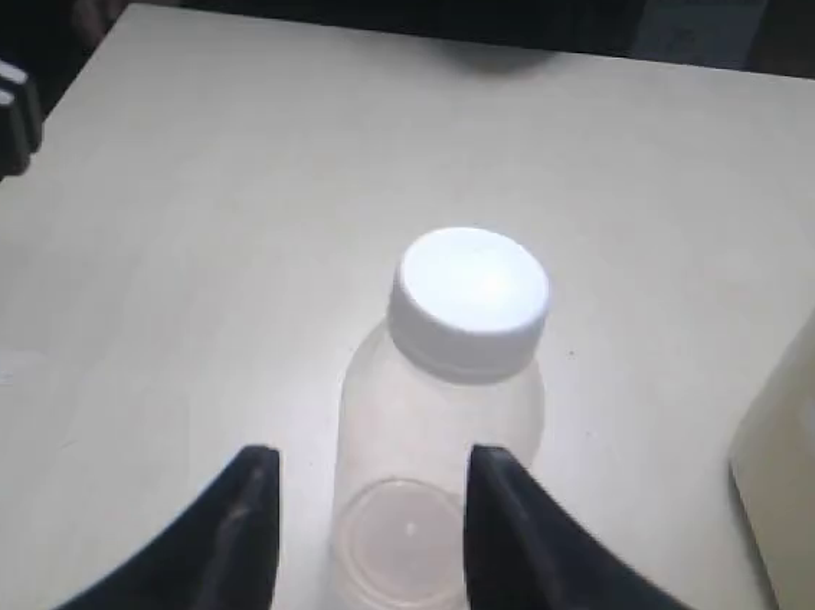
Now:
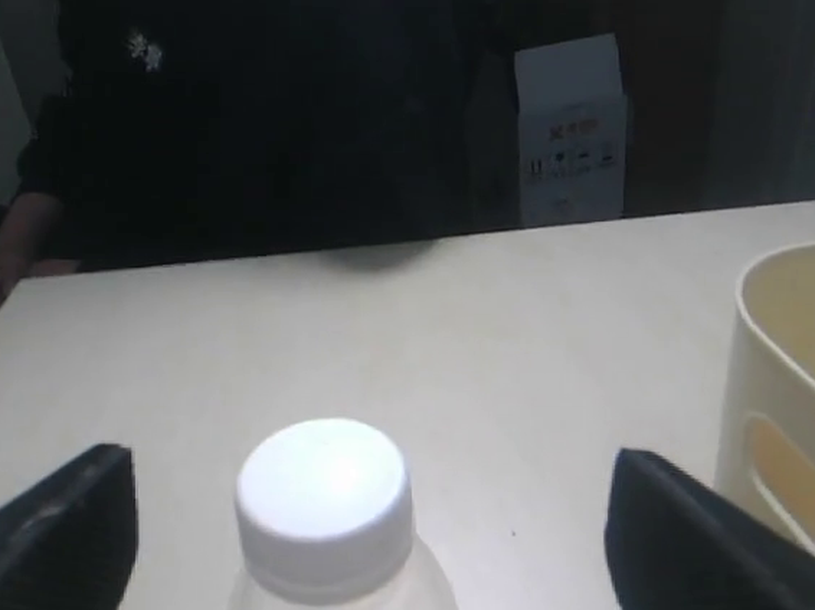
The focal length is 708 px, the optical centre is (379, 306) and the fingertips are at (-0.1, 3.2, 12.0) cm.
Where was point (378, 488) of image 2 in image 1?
[523, 304]
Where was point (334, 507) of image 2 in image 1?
[484, 309]
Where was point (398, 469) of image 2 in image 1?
[542, 291]
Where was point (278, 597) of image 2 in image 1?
[411, 364]
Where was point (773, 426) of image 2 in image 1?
out of view
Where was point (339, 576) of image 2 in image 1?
[471, 363]
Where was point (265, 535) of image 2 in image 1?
[419, 316]
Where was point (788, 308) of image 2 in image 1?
out of view
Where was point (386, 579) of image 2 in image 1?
[507, 376]
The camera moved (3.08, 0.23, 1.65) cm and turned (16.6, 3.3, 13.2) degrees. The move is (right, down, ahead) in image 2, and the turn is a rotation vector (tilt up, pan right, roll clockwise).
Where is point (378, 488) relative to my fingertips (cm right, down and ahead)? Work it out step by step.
Same point in image 1: (523, 304)
Lens distortion: small
Without the rotation = (523, 304) rotated by (-16.6, -3.3, -13.2) degrees = (505, 482)
Disparity in x = 505 - 378 = 127 px
Pixels from centre = 505 - 379 = 126 px
Depth = (focal length × move right - pixels from centre × move ahead) / disparity = (708 × 3.08 - 126 × 1.65) / 127 = (2180.64 - 207.9) / 127 = 1972.74 / 127 = 15.5 cm
Right of the camera = (x - centre x) × depth / focal length = (378 - 379) × 15.5 / 708 = 0.0 cm
Down from the camera = (y - centre y) × depth / focal length = (488 - 306) × 15.5 / 708 = 4.0 cm
From the fingertips = (right, down, depth) - fingertips = (0.0, 4.0, 15.5) - (-0.1, 3.2, 12.0) = (0.1, 0.8, 3.5) cm
If I closed now, would that point be between the fingertips? no
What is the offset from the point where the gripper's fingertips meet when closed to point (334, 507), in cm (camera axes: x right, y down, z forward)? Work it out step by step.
Same point in image 1: (484, 309)
Lens distortion: small
Without the rotation = (484, 309) rotated by (-16.6, -3.3, -13.2) degrees = (468, 497)
Disparity in x = 468 - 334 = 134 px
Pixels from centre = 468 - 379 = 89 px
Depth = (focal length × move right - pixels from centre × move ahead) / disparity = (708 × 3.08 - 89 × 1.65) / 134 = (2180.64 - 146.85) / 134 = 2033.79 / 134 = 15.2 cm
Right of the camera = (x - centre x) × depth / focal length = (334 - 379) × 15.2 / 708 = -1.0 cm
Down from the camera = (y - centre y) × depth / focal length = (507 - 306) × 15.2 / 708 = 4.3 cm
From the fingertips = (right, down, depth) - fingertips = (-1.0, 4.3, 15.2) - (-0.1, 3.2, 12.0) = (-0.9, 1.1, 3.2) cm
If I closed now, would that point be between the fingertips? no
